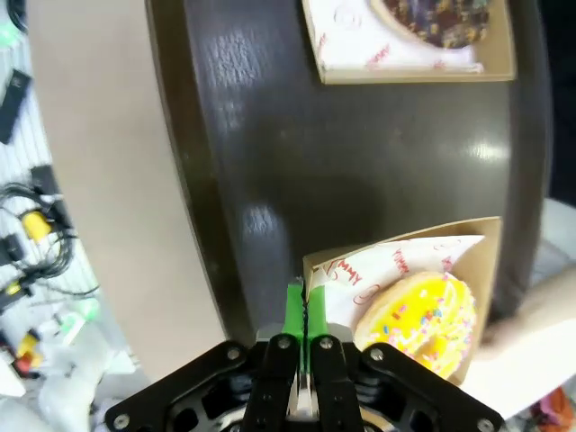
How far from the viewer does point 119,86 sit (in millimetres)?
369

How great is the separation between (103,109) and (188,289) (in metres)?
0.300

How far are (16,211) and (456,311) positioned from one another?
2.574ft

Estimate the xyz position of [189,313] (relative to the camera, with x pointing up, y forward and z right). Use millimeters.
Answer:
(-151, 512, -165)

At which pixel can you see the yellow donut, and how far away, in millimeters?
(419,324), 160 millimeters

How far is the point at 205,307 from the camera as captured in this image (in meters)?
0.510

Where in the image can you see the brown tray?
(360,161)

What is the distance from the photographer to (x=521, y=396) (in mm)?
897

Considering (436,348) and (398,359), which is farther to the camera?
(436,348)

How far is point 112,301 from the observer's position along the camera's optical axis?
1.593ft

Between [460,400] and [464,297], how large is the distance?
0.108 meters

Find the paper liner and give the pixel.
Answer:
(378,266)

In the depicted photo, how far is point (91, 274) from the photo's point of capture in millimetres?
624

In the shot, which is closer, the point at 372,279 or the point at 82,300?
the point at 372,279

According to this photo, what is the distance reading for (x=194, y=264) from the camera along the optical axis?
479mm

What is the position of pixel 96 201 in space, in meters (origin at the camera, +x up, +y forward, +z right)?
(0.032, 0.422, -0.282)

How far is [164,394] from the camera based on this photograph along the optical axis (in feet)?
0.264

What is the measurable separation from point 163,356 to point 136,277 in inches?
6.88

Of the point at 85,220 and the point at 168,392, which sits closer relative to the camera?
the point at 168,392

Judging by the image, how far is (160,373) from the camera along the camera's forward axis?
555 mm
